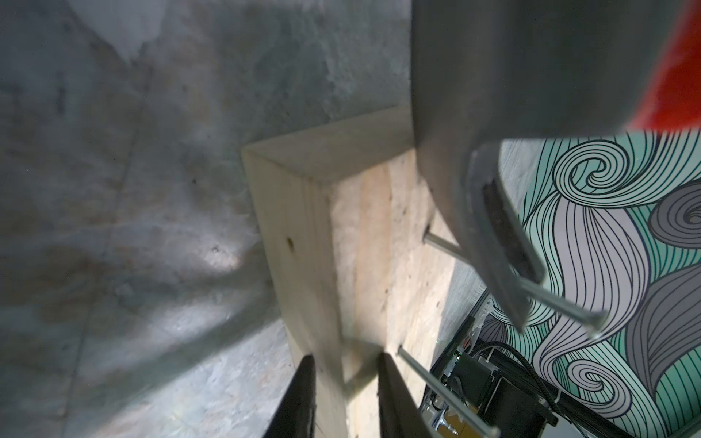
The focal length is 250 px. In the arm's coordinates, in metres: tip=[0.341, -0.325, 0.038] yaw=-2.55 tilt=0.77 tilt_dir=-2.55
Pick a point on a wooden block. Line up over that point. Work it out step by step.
Wooden block: pixel (383, 271)
Spot straight below the gripper: (345, 362)
Gap right in the picture ≈ 0.006 m
Gap up in the picture ≈ 0.043 m
Picture right, in the arm's axes = (cos(yaw), sin(yaw)) = (cos(-2.55), sin(-2.55)) = (-0.830, -0.558)
Picture up, in the arm's axes = (-sin(yaw), cos(yaw)) = (0.558, -0.830)
Move = gap right × picture right + gap up × picture up = 0.006 × (-0.830, -0.558) + 0.043 × (0.558, -0.830) = (0.019, -0.039) m
Target = tip + move = (0.341, -0.325) + (0.019, -0.039) = (0.360, -0.364) m
Distance to move = √(0.019² + (-0.039)²) = 0.043 m
Lined up before moving (within 0.02 m)? 0.043 ≥ 0.02, so no
